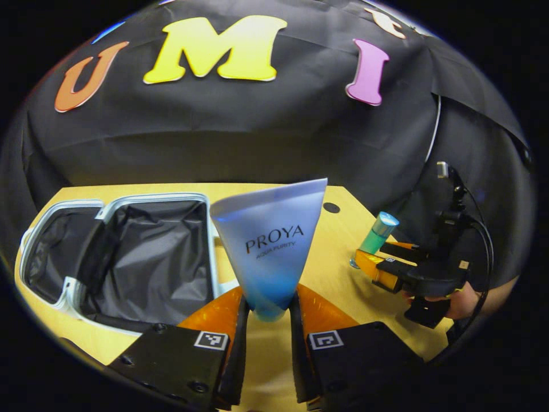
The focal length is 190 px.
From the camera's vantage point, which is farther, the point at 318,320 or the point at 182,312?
the point at 182,312

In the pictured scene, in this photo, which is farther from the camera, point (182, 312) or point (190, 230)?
point (190, 230)

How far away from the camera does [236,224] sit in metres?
0.067

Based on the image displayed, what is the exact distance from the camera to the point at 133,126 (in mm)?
308

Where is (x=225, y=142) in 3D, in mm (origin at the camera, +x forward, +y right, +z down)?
(423, -125, -182)

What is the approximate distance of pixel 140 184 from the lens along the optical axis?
418mm

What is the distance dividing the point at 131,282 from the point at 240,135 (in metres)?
0.431

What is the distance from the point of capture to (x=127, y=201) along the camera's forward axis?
10.60 inches

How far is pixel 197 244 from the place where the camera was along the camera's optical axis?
0.946ft

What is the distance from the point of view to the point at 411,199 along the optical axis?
61.1 cm

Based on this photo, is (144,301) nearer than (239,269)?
No

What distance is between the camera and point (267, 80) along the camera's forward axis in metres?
0.339

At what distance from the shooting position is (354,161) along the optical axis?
0.540 meters

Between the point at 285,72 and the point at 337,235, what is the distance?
0.472 metres

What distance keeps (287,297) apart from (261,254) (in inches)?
2.20

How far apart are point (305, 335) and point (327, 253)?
1.003 ft

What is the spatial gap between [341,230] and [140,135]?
0.578 m

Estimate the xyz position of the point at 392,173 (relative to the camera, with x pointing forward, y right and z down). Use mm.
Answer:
(590, 459, -147)

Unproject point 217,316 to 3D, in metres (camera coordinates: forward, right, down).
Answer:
(0.084, -0.034, 0.073)

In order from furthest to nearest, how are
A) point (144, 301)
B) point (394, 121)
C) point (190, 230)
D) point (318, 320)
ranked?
point (394, 121) > point (190, 230) > point (144, 301) > point (318, 320)

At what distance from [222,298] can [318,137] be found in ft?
1.603

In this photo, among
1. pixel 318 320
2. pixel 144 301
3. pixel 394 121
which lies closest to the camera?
pixel 318 320

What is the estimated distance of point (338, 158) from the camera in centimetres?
52.4
